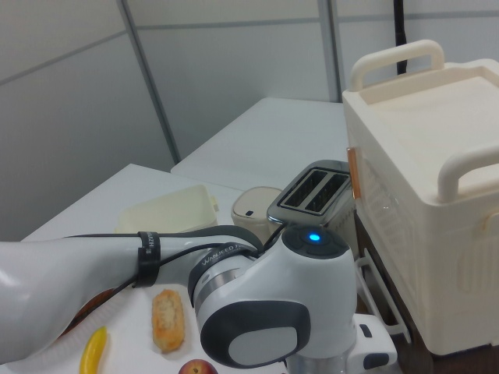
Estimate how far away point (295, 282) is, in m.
0.468
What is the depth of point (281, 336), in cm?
46.7
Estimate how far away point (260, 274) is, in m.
0.477
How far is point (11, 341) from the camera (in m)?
0.401
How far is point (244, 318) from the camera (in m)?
0.459
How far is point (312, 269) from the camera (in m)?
0.463
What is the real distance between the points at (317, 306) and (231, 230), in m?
0.150
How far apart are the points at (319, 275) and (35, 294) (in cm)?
26.0
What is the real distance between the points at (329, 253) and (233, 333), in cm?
12.2
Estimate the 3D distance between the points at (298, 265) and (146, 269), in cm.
18.4
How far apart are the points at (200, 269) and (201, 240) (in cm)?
4.4
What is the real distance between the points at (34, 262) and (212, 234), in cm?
20.7
